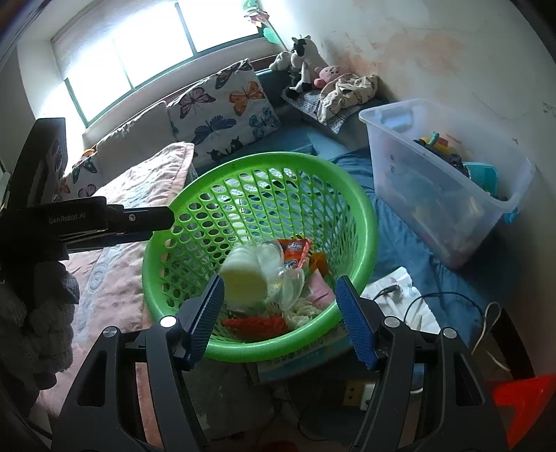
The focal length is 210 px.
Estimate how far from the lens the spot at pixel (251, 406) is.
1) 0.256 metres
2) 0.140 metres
1) 0.256 metres

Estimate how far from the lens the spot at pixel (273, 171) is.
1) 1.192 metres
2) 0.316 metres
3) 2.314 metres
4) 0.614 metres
2) 0.316 metres

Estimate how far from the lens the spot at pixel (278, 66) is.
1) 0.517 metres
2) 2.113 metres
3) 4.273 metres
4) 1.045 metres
4) 1.045 metres

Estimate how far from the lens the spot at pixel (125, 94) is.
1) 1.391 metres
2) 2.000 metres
1) 1.391 metres

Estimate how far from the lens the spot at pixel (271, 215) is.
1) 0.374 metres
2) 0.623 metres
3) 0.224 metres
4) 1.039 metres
1) 0.374 metres

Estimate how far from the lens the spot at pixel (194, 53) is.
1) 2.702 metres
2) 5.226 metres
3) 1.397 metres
3) 1.397 metres

